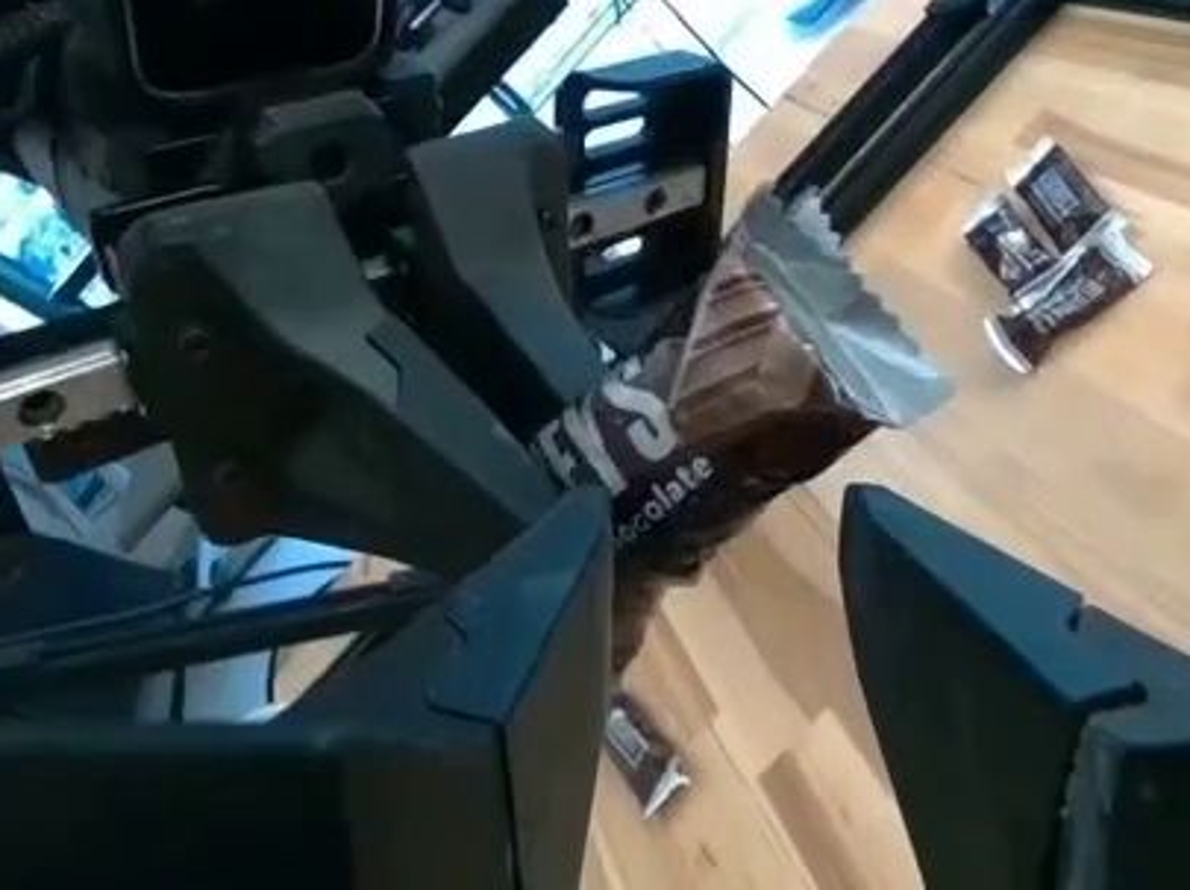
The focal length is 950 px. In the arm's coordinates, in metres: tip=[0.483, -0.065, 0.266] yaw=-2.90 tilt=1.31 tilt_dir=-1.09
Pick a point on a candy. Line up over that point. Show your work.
Candy: pixel (703, 433)
Going straight down, the gripper lands at: (744, 522)
Gap right in the image ≈ 0.003 m
Gap up in the image ≈ 0.004 m
Image right, in the arm's axes = (cos(yaw), sin(yaw)) = (cos(-2.90), sin(-2.90)) = (-0.971, -0.239)
Image up, in the arm's axes = (-sin(yaw), cos(yaw)) = (0.239, -0.971)
Move = gap right * image right + gap up * image up = 0.003 * (-0.971, -0.239) + 0.004 * (0.239, -0.971) = (-0.002, -0.005) m
Target = tip + move = (0.483, -0.065) + (-0.002, -0.005) = (0.481, -0.070) m
Length of the move = sqrt((-0.002)^2 + (-0.005)^2) = 0.005 m
Lined up to begin with (within 0.02 m)? 0.005 < 0.02, so yes
